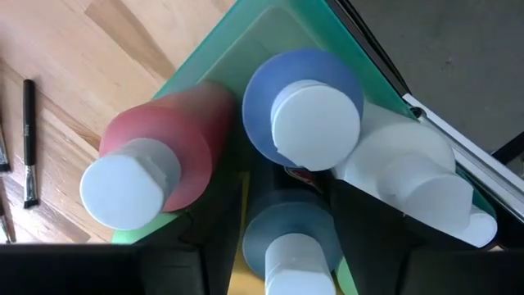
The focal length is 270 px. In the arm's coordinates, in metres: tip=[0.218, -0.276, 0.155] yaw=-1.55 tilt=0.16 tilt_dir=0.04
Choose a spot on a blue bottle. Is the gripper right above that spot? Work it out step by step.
Blue bottle: at (288, 233)
Spot straight below the gripper: (286, 189)
Offset right in the picture ≈ 0.001 m
Offset up in the picture ≈ -0.016 m
Picture right, in the arm's axes = (cos(yaw), sin(yaw)) = (cos(-1.55), sin(-1.55)) = (0.021, -1.000)
Picture up, in the arm's axes = (-sin(yaw), cos(yaw)) = (1.000, 0.021)
Move = offset right * picture right + offset up * picture up = 0.001 * (0.021, -1.000) + (-0.016) * (1.000, 0.021) = (-0.016, -0.001) m
Target = tip + move = (0.218, -0.276) + (-0.016, -0.001) = (0.202, -0.277) m
Distance to move = sqrt((-0.016)^2 + (-0.001)^2) = 0.016 m
Lined up (within 0.02 m)? 0.016 < 0.02, so yes
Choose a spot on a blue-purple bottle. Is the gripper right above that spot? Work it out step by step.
Blue-purple bottle: at (303, 102)
Spot straight below the gripper: (286, 189)
Offset right in the picture ≈ 0.003 m
Offset up in the picture ≈ 0.039 m
Picture right, in the arm's axes = (cos(yaw), sin(yaw)) = (cos(-1.55), sin(-1.55)) = (0.021, -1.000)
Picture up, in the arm's axes = (-sin(yaw), cos(yaw)) = (1.000, 0.021)
Move = offset right * picture right + offset up * picture up = 0.003 * (0.021, -1.000) + 0.039 * (1.000, 0.021) = (0.039, -0.002) m
Target = tip + move = (0.218, -0.276) + (0.039, -0.002) = (0.257, -0.278) m
Distance to move = sqrt(0.039^2 + (-0.002)^2) = 0.039 m
Lined up (within 0.02 m)? 0.039 >= 0.02, so no
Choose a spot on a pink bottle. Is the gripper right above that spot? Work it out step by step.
Pink bottle: at (176, 142)
Spot straight below the gripper: (286, 189)
Offset right in the picture ≈ -0.043 m
Offset up in the picture ≈ 0.024 m
Picture right, in the arm's axes = (cos(yaw), sin(yaw)) = (cos(-1.55), sin(-1.55)) = (0.021, -1.000)
Picture up, in the arm's axes = (-sin(yaw), cos(yaw)) = (1.000, 0.021)
Move = offset right * picture right + offset up * picture up = -0.043 * (0.021, -1.000) + 0.024 * (1.000, 0.021) = (0.023, 0.044) m
Target = tip + move = (0.218, -0.276) + (0.023, 0.044) = (0.241, -0.232) m
Distance to move = sqrt(0.023^2 + 0.044^2) = 0.050 m
Lined up (within 0.02 m)? 0.050 >= 0.02, so no
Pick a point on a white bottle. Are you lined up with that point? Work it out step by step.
White bottle: at (409, 167)
Spot straight below the gripper: (286, 189)
Offset right in the picture ≈ 0.043 m
Offset up in the picture ≈ 0.015 m
Picture right, in the arm's axes = (cos(yaw), sin(yaw)) = (cos(-1.55), sin(-1.55)) = (0.021, -1.000)
Picture up, in the arm's axes = (-sin(yaw), cos(yaw)) = (1.000, 0.021)
Move = offset right * picture right + offset up * picture up = 0.043 * (0.021, -1.000) + 0.015 * (1.000, 0.021) = (0.016, -0.043) m
Target = tip + move = (0.218, -0.276) + (0.016, -0.043) = (0.234, -0.319) m
Distance to move = sqrt(0.016^2 + (-0.043)^2) = 0.046 m
Lined up (within 0.02 m)? 0.046 >= 0.02, so no
